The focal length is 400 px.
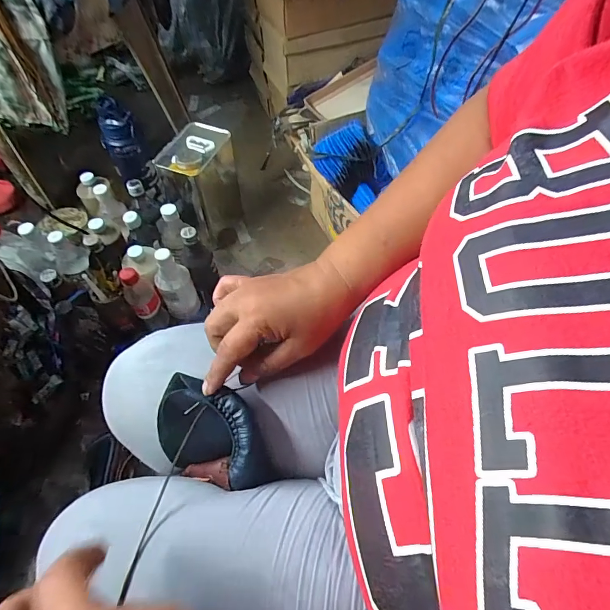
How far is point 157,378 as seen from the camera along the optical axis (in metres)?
0.353

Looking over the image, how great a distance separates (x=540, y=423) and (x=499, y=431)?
1.4 centimetres

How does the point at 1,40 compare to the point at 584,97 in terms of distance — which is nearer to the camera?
the point at 584,97

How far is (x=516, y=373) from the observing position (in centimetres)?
14.3

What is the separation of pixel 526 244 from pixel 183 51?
57.46 inches

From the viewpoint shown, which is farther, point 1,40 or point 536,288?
point 1,40

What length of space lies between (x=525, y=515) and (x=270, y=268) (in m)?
0.860

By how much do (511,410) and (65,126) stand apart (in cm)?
98.4

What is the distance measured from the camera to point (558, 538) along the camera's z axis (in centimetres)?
11.6

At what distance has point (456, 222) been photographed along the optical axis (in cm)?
18.9

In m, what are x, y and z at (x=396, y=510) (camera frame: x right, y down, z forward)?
(0.045, 0.101, 0.195)

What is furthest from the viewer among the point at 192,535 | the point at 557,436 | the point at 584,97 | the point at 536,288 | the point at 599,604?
the point at 192,535

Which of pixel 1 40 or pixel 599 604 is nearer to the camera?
pixel 599 604

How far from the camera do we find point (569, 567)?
0.113 metres

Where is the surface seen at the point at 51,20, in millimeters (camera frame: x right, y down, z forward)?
(-440, -494, 692)

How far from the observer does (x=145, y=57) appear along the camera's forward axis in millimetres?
929

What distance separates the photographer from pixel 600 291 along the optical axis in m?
0.138

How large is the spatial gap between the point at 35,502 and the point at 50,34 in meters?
0.817

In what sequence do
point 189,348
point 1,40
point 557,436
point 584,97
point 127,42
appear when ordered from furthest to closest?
point 127,42
point 1,40
point 189,348
point 584,97
point 557,436

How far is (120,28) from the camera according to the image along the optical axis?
0.806 meters

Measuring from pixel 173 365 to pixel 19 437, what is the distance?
542mm

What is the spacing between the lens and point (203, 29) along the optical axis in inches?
49.18

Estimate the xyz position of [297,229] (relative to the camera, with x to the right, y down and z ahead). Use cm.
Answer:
(-2.0, -19.2, 101.4)
